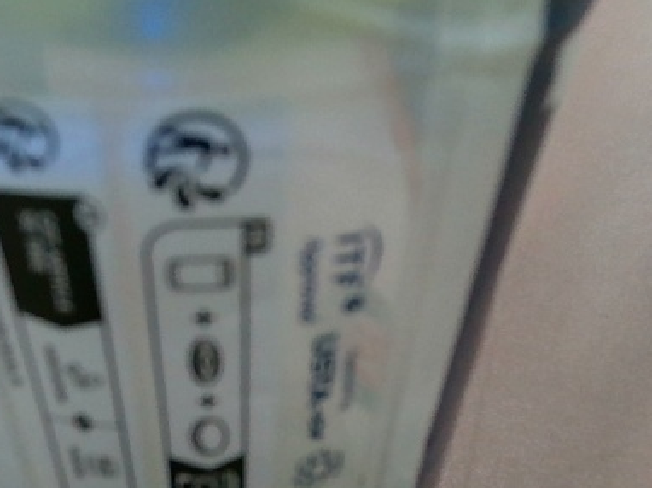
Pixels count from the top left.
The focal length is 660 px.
Can you tell how far the spot at (376, 364) is from the camera? roughly 72mm
How far does the spot at (140, 120) lie from the point of view of this shot? roughly 54mm
Checking: how far is the spot at (304, 258) from my camera right now? roughly 62mm
